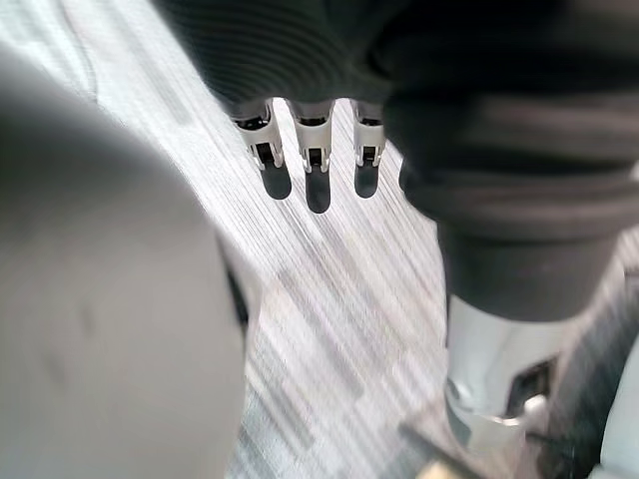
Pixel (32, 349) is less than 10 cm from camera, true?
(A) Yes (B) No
B
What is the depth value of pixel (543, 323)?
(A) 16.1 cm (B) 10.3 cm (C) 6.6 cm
C
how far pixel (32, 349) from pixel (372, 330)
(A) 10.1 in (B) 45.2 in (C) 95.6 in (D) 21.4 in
D
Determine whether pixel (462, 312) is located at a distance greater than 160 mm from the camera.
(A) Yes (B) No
B
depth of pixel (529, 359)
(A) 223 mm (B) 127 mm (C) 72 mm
C
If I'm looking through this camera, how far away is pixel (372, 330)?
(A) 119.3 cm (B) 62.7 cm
B
